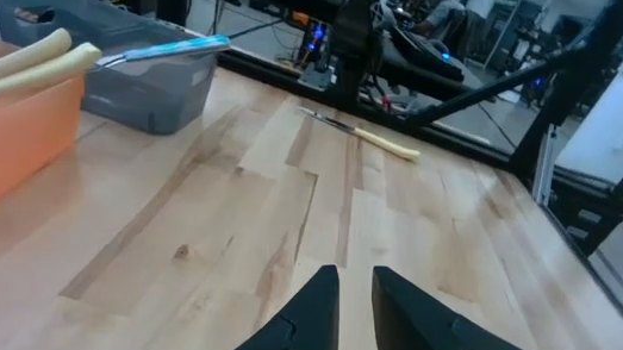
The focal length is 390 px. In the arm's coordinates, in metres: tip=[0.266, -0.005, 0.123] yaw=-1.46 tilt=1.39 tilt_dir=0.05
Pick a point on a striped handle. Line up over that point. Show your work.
Striped handle: pixel (200, 45)
Where the gripper would land: below the picture
Gap right in the picture ≈ -0.148 m
Gap up in the picture ≈ 0.398 m
Picture right, in the arm's axes = (cos(yaw), sin(yaw)) = (cos(-1.46), sin(-1.46)) = (0.111, -0.994)
Picture up, in the arm's axes = (-sin(yaw), cos(yaw)) = (0.994, 0.111)
Move = gap right × picture right + gap up × picture up = -0.148 × (0.111, -0.994) + 0.398 × (0.994, 0.111) = (0.379, 0.191) m
Goal = tip + move = (0.266, -0.005) + (0.379, 0.191) = (0.645, 0.186) m
Distance to move = √(0.379² + 0.191²) = 0.424 m
Lined up to begin with (within 0.02 m)? 0.424 ≥ 0.02, so no
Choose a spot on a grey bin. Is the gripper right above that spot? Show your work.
Grey bin: pixel (147, 93)
Where the gripper would land: below the picture
Gap right in the picture ≈ -0.172 m
Gap up in the picture ≈ 0.315 m
Picture right, in the arm's axes = (cos(yaw), sin(yaw)) = (cos(-1.46), sin(-1.46)) = (0.111, -0.994)
Picture up, in the arm's axes = (-sin(yaw), cos(yaw)) = (0.994, 0.111)
Move = gap right × picture right + gap up × picture up = -0.172 × (0.111, -0.994) + 0.315 × (0.994, 0.111) = (0.294, 0.206) m
Goal = tip + move = (0.266, -0.005) + (0.294, 0.206) = (0.560, 0.201) m
Distance to move = √(0.294² + 0.206²) = 0.359 m
Lined up (within 0.02 m)? 0.359 ≥ 0.02, so no
